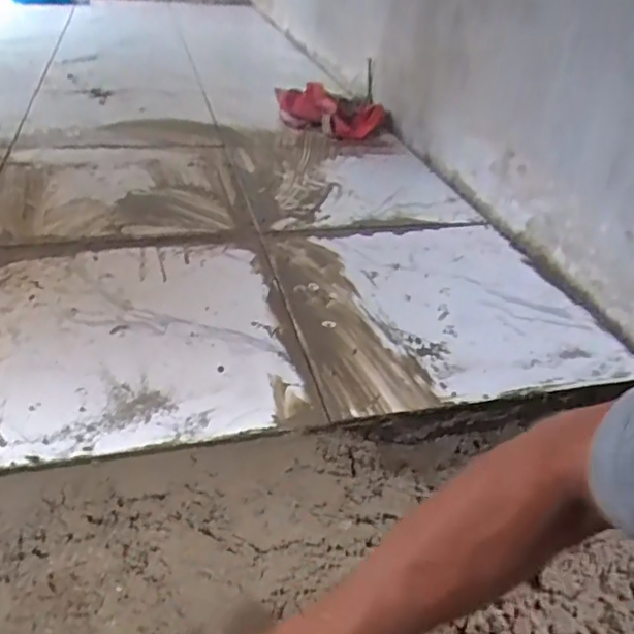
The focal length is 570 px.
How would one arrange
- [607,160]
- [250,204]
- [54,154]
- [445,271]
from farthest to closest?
[54,154] → [250,204] → [445,271] → [607,160]

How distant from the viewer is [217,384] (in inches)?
29.39

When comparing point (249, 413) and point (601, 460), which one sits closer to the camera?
point (601, 460)

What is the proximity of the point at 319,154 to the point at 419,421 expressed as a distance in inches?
39.95

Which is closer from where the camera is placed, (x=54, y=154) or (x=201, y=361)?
(x=201, y=361)

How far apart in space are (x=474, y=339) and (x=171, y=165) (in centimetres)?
80.0

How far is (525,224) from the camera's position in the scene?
1158 millimetres

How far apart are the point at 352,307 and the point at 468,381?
22.2 cm

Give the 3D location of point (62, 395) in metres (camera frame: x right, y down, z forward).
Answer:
(-0.316, 0.098, 0.713)

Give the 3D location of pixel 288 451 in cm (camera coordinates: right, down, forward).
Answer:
(-3.3, 15.9, 67.6)

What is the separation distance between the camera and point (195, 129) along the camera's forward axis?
1457 mm

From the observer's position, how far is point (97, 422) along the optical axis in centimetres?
67.5

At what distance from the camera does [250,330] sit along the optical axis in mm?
849

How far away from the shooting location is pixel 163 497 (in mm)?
619

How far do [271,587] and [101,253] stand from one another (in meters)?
0.637

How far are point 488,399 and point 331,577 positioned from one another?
13.53 inches

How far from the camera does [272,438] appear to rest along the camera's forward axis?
0.684m

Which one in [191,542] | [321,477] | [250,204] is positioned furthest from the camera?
[250,204]

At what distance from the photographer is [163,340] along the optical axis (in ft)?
2.669

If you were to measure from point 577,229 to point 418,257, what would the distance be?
289 millimetres

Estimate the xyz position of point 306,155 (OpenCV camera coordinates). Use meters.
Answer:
(-0.028, -0.423, 1.503)

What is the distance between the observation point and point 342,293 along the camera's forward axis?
3.117ft

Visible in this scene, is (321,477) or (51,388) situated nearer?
(321,477)
